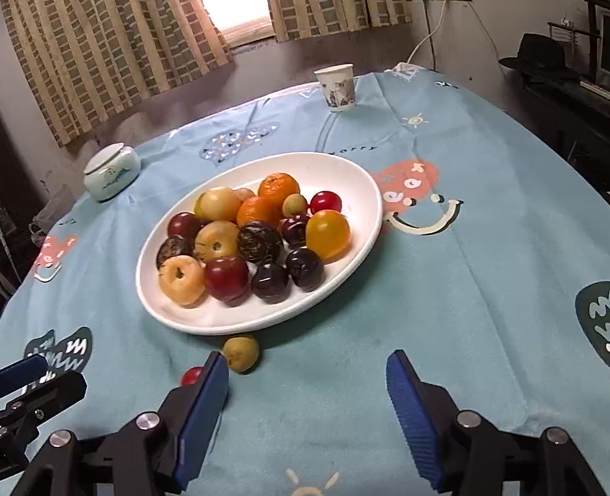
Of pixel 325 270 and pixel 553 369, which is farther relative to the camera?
pixel 325 270

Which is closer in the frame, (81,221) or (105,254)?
(105,254)

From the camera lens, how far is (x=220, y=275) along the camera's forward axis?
0.253 meters

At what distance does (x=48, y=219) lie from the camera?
2.987 ft

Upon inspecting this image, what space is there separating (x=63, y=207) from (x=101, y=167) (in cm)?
65.1

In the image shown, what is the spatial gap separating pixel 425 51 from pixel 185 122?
3.291ft

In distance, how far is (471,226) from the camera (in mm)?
264

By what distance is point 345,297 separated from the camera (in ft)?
0.826

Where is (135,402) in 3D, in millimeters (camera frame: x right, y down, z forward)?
(-146, 128, 221)

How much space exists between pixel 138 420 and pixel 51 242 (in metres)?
0.649

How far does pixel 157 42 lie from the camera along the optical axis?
0.871 m

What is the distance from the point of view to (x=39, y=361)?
17.0cm

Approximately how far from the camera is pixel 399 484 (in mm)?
138

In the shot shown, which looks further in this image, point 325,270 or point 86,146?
point 86,146

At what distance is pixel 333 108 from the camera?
56.3 centimetres

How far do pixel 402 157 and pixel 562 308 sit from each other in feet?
0.859

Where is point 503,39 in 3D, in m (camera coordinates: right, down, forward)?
(0.805, -0.886, 0.923)

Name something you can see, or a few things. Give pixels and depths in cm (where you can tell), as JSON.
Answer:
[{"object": "white oval plate", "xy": [366, 186], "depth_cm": 30.7}, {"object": "small yellow-brown fruit", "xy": [241, 351], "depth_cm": 21.7}, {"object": "paper cup", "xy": [336, 86], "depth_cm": 53.0}, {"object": "white lidded jar", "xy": [111, 171], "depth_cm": 55.8}, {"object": "small red fruit", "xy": [192, 376]}]
